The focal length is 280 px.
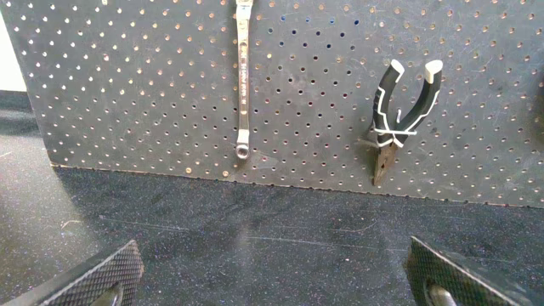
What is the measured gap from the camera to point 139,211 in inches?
13.02

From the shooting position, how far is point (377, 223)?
0.327 m

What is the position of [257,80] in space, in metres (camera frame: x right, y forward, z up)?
(-0.009, 0.324, 0.086)

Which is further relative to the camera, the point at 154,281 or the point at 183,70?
the point at 183,70

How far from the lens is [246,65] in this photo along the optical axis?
31.0cm

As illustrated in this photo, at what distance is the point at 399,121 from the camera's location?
0.329 metres

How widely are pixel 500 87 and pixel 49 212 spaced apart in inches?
21.06

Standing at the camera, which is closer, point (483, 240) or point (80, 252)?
point (80, 252)

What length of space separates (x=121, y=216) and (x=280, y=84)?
24.3 centimetres

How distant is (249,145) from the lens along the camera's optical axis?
0.362 metres

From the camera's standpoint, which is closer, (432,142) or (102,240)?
(102,240)

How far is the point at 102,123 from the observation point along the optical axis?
0.369m

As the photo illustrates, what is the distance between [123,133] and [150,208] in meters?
0.114

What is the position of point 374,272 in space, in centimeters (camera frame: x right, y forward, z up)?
(10.6, 26.8, -11.6)

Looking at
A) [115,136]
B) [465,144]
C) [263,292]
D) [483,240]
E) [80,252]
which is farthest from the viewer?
[115,136]

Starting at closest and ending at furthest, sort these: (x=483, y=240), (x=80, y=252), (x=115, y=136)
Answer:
(x=80, y=252) → (x=483, y=240) → (x=115, y=136)

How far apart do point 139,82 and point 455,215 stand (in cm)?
42.6

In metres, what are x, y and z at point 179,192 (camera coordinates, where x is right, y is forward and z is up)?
(-0.114, 0.364, -0.051)

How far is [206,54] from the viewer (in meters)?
0.317

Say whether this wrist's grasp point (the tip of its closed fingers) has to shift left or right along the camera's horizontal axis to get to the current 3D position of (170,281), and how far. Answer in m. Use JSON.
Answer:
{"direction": "left", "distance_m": 0.088}

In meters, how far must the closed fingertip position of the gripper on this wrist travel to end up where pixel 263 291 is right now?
0.175

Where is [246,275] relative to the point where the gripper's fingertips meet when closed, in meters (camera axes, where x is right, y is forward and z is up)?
(-0.019, 0.164, -0.080)

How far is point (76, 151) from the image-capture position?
392 millimetres

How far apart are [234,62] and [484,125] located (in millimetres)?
301

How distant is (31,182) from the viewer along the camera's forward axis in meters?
0.372

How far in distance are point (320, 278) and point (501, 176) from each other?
0.275m

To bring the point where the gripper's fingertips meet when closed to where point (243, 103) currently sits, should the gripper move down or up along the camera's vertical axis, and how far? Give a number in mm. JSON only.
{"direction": "up", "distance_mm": 97}
